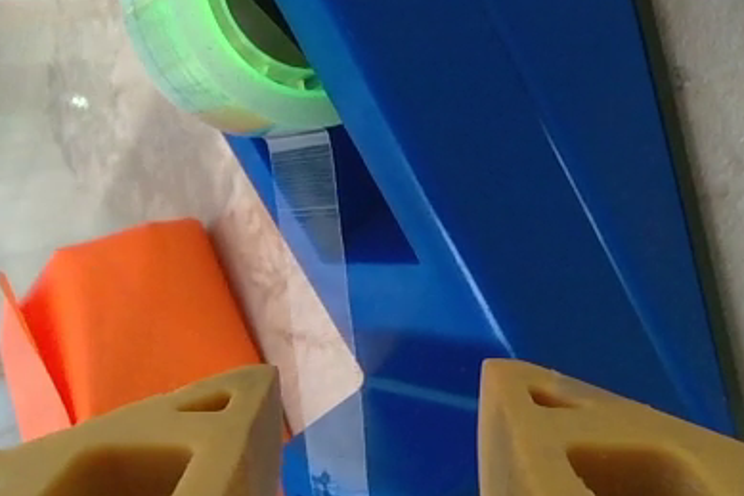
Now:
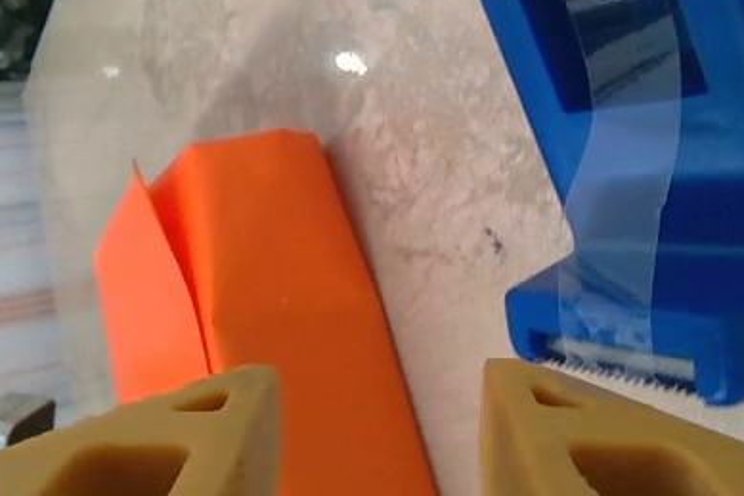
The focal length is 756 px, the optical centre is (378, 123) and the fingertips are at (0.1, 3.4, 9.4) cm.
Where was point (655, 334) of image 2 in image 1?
out of view
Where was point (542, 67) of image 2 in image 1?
[293, 218]
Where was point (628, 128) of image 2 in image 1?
[374, 284]
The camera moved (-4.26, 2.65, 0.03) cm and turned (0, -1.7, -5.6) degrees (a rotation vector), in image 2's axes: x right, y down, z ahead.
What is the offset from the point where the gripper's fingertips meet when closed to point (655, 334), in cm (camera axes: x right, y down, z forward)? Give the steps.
In image 1: out of view, so can't triangulate
Estimated depth ≈ 10.8 cm
Right of the camera = (x - centre x) · depth / focal length = (655 - 378) · 10.8 / 756 = 4.0 cm
Down from the camera = (y - centre y) · depth / focal length = (334 - 123) · 10.8 / 756 = 3.0 cm
Offset = (right, down, depth) - fingertips = (4.0, 3.0, 10.8) - (0.1, 3.4, 9.4) = (3.9, -0.4, 1.4) cm
Would the fingertips close on that exact spot? maybe
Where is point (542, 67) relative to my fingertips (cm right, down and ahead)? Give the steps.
In image 1: (293, 218)
Lens distortion: small
Without the rotation = (293, 218) rotated by (0, 1.7, 5.6) degrees = (307, 210)
Shift in x = 307 - 542 = -235 px
Pixels from centre = 307 - 378 = -71 px
Depth = (focal length · move right - pixels from centre · move ahead) / shift = (756 · (-4.26) - (-71) · 0.03) / (-235) = (-3220.56 - (-2.13)) / (-235) = -3218.43 / (-235) = 13.7 cm
Right of the camera = (x - centre x) · depth / focal length = (542 - 378) · 13.7 / 756 = 3.0 cm
Down from the camera = (y - centre y) · depth / focal length = (67 - 123) · 13.7 / 756 = -1.0 cm
Offset = (right, down, depth) - fingertips = (3.0, -1.0, 13.7) - (0.1, 3.4, 9.4) = (2.9, -4.4, 4.3) cm
Would the fingertips close on that exact spot? no
